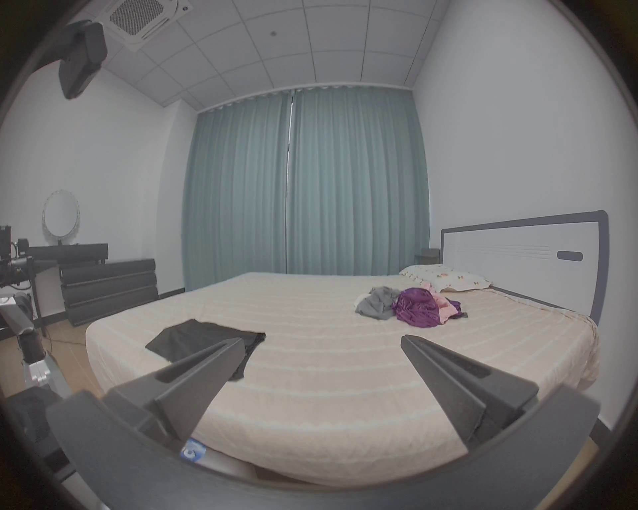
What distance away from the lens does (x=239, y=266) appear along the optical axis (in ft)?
6.715

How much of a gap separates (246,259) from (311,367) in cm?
189.5

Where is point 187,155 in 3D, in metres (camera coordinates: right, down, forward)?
(-2.013, -1.552, 2.015)

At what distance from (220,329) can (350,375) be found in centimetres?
41.9

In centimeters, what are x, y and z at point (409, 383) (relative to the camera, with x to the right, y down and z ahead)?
(19.3, 27.1, 28.8)

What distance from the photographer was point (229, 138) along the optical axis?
1.964 meters

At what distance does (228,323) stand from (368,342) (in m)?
0.491

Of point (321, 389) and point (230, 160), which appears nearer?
point (321, 389)

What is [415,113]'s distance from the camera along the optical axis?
1.682m

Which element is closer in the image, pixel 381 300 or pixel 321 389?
pixel 321 389

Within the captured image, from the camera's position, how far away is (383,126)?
5.734 feet

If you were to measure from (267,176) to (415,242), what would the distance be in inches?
75.32

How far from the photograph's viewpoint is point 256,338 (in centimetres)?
46.3

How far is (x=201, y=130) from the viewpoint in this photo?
2.014 metres

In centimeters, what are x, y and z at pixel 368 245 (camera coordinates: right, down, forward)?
(56.3, -12.0, 189.0)

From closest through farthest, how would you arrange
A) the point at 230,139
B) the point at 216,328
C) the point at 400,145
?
the point at 216,328
the point at 400,145
the point at 230,139

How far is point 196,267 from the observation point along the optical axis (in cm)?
211.6

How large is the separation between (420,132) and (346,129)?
0.962 m

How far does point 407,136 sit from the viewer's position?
1727mm

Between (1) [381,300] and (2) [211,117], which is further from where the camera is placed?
(2) [211,117]

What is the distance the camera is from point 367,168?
1813 millimetres

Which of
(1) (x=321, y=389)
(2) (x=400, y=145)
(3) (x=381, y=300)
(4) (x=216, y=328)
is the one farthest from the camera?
(2) (x=400, y=145)

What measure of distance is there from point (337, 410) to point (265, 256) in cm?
190.3
